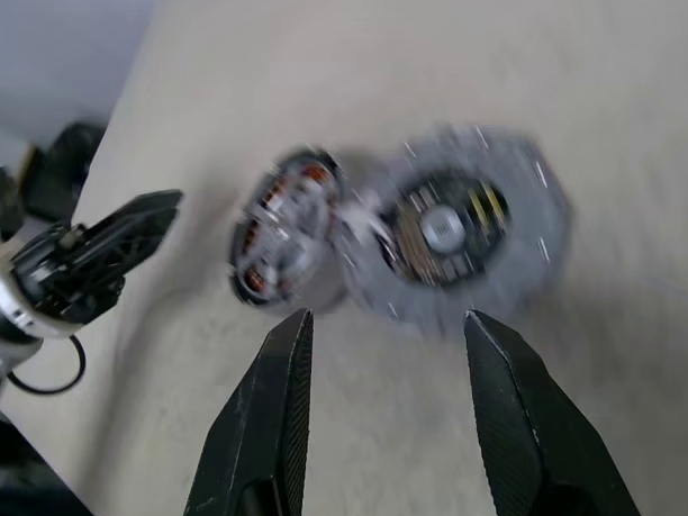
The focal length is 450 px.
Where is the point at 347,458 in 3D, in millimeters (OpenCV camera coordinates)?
(1, 78, 172)

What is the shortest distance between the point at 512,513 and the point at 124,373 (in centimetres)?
33.4

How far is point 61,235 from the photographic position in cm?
26.4

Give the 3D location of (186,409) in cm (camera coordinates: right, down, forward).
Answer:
(-9.7, 9.4, 27.0)

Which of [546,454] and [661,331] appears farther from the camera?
[661,331]

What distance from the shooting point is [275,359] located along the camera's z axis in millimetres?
79

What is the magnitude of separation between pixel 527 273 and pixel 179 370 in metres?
0.238

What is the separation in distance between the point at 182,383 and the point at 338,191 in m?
0.172

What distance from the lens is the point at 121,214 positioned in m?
0.278

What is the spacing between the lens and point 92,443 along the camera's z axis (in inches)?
12.96

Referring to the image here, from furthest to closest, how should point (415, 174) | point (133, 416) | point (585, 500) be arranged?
point (133, 416) > point (415, 174) > point (585, 500)

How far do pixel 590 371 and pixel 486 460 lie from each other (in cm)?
5.9

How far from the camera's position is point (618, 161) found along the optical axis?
0.140 metres

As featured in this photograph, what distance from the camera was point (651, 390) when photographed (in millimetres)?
115

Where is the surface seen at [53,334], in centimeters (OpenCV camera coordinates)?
(-18.3, 4.8, 27.4)

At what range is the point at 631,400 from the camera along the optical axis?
0.382 feet

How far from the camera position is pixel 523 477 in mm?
67

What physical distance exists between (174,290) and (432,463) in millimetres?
244

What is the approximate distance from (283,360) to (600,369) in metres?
0.094

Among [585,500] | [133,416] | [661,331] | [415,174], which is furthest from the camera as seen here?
[133,416]

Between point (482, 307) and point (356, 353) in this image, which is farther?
point (356, 353)

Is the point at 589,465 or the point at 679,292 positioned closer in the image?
the point at 589,465

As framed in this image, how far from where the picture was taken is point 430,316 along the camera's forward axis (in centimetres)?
14.9
